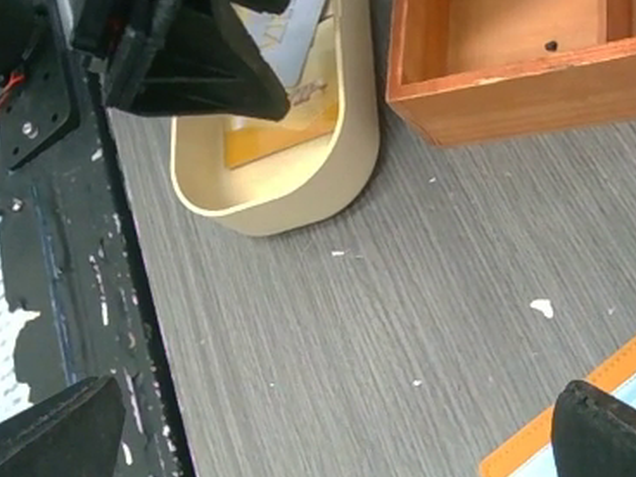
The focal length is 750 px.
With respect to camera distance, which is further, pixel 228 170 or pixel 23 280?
pixel 23 280

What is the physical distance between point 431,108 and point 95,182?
25.2 centimetres

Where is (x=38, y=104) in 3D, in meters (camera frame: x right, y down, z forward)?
(-0.192, -0.091, 0.533)

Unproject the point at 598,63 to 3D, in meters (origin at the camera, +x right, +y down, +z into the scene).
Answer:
(0.102, -0.063, 0.272)

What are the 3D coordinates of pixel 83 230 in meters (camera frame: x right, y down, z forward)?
(-0.146, -0.004, 0.476)

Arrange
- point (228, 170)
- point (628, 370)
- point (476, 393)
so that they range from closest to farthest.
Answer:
point (628, 370)
point (476, 393)
point (228, 170)

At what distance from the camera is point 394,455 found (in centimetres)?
31.6

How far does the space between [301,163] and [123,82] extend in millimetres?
111

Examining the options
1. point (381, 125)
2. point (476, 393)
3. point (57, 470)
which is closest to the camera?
point (57, 470)

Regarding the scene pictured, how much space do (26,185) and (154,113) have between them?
22.2 centimetres

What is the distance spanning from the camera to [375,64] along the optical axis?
39.2 cm

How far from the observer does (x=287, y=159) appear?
39.6 centimetres

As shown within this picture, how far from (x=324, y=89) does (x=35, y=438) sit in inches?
12.05

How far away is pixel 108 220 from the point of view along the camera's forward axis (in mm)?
466

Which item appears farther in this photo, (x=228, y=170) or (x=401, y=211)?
(x=228, y=170)

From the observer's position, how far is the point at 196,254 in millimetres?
418

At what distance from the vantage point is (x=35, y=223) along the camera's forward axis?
19.78 inches

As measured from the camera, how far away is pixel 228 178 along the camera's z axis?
41.2 cm

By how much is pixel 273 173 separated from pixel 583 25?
6.51 inches

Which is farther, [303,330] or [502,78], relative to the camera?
[303,330]

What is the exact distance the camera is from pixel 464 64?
0.357m

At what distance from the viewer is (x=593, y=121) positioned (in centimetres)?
31.2

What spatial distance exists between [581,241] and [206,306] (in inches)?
7.77
